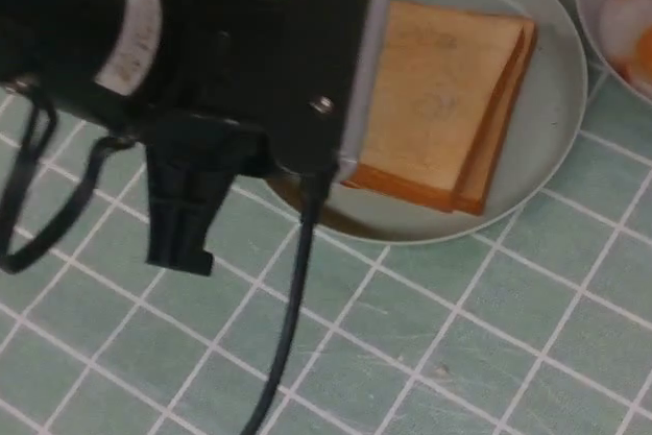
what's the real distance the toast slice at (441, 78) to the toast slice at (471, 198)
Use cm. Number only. 6.2
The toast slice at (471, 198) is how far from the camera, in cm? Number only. 46.8
